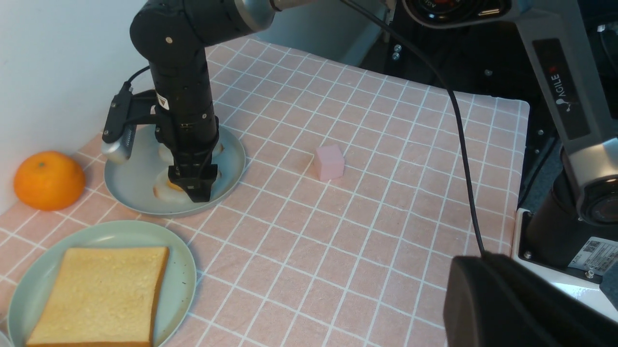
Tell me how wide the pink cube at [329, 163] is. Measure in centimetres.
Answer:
about 4.3cm
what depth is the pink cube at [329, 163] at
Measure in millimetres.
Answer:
about 629mm
